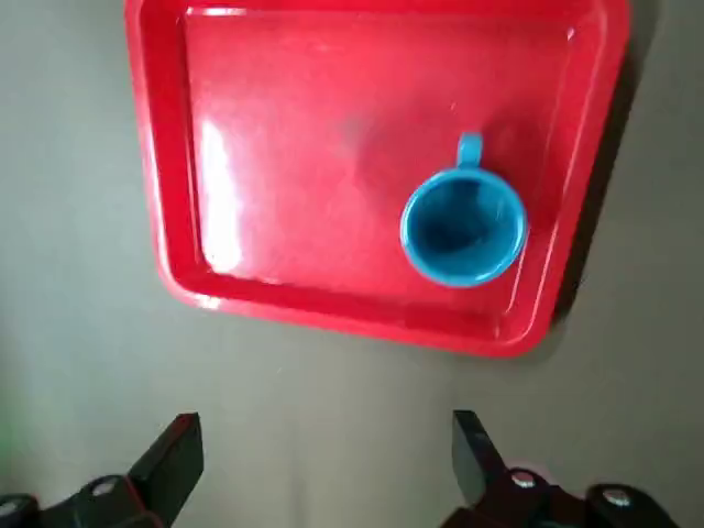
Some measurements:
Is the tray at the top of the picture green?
No, the tray is red.
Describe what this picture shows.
A blue mug sits on a red tray on a plain grey surface, with two black gripper fingers at the bottom of the view.
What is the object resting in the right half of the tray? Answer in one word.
Mug
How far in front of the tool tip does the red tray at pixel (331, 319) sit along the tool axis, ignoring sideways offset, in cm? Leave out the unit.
20.7
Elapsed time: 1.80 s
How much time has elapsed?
The elapsed time is 1.80 s.
